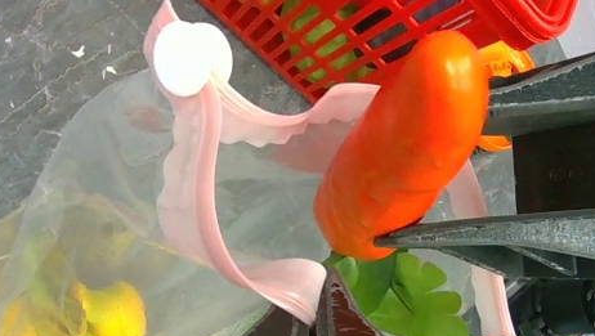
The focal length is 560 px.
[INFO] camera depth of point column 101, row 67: 43.1cm.
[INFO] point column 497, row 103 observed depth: 16.3cm.
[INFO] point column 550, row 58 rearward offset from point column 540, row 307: 17.4cm.
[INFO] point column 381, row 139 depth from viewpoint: 13.8cm.
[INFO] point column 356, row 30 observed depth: 40.8cm.
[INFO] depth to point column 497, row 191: 61.2cm.
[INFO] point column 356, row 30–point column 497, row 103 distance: 25.8cm.
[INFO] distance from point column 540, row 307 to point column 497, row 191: 13.3cm.
